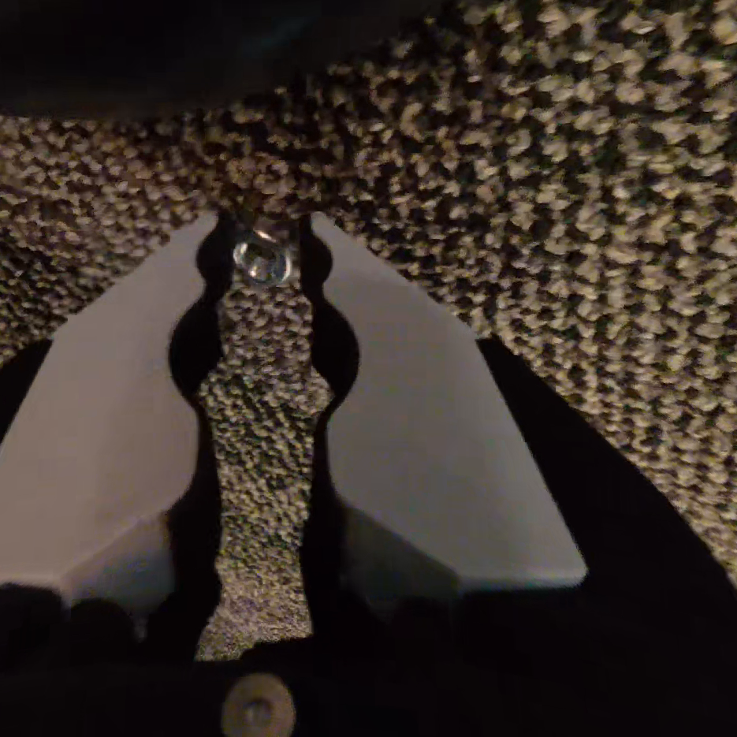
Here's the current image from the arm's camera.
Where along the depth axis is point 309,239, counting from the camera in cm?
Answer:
12.1 centimeters
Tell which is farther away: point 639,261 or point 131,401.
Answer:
Point 639,261
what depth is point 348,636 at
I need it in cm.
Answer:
31.4 centimeters
